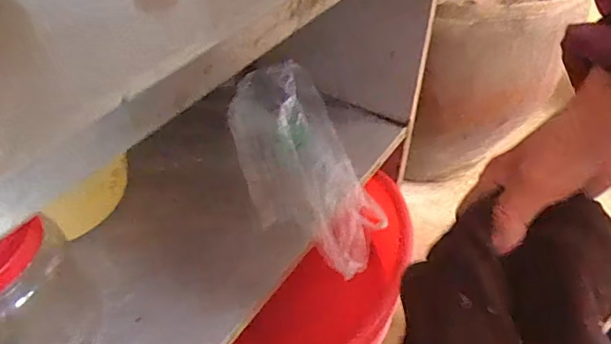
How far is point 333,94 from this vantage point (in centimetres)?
71.7

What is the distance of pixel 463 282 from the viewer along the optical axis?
0.298m

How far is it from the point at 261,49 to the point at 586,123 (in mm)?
209

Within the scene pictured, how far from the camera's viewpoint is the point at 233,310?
19.40 inches

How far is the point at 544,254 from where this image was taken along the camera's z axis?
0.304 m

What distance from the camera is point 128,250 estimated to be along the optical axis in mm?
549

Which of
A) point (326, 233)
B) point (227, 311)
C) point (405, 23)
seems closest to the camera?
point (227, 311)

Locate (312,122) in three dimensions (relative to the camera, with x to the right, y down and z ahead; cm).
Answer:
(0.9, -6.8, 62.6)

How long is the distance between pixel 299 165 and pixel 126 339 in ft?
0.941

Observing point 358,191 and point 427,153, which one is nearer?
point 358,191

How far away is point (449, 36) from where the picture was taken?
80.6cm

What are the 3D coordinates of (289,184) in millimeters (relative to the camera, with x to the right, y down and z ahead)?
(-20, 16, 588)

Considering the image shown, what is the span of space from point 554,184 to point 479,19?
0.588 meters

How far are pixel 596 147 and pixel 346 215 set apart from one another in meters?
0.321

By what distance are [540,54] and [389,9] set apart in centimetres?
37.7

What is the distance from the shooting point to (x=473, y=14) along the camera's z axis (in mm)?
786

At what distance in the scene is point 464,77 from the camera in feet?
2.886

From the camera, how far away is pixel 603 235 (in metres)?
0.300

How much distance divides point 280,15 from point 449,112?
2.333 ft

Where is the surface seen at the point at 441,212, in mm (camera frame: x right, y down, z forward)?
(337, 101, 1142)

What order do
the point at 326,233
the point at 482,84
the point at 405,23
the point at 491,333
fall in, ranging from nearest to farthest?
the point at 491,333 < the point at 326,233 < the point at 405,23 < the point at 482,84

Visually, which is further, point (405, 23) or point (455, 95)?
point (455, 95)

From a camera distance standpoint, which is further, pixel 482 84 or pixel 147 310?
pixel 482 84
